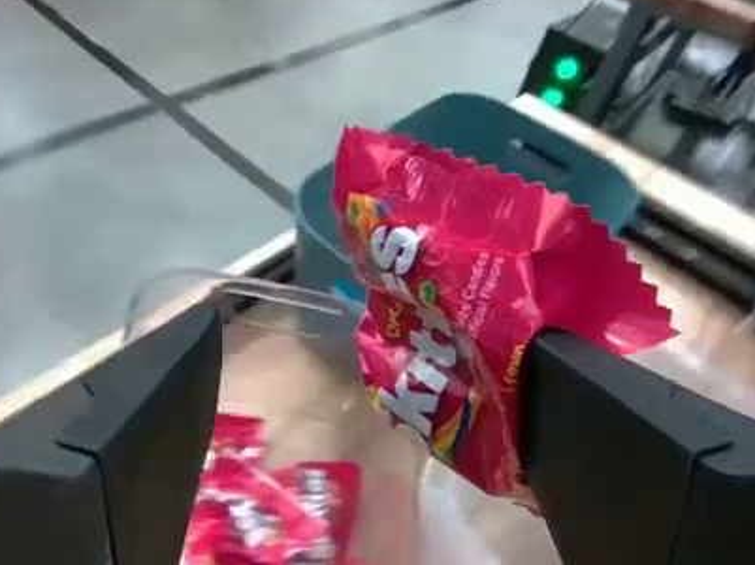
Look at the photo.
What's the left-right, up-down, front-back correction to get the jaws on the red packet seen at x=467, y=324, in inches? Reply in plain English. Approximately 0.5 inches to the right, 0.4 inches up and 0.6 inches back.
